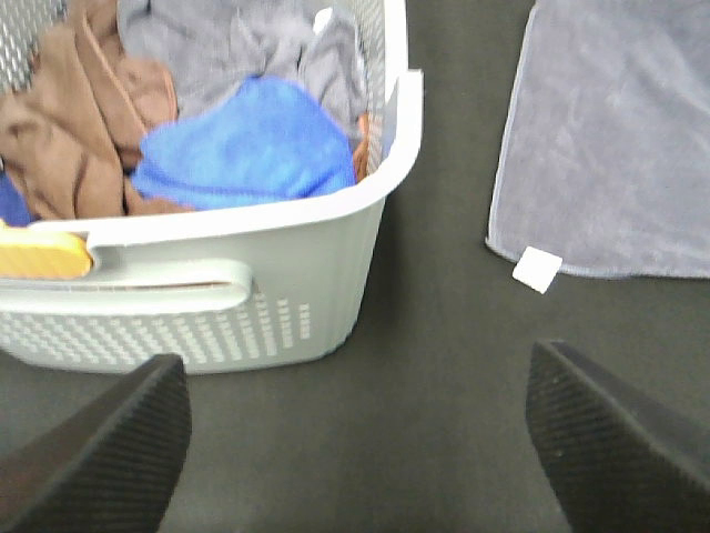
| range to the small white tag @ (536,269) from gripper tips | 32 centimeters |
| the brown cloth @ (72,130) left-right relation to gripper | left |
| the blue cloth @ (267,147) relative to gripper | left by 5 centimeters, up by 0 centimeters and forward by 27 centimeters |
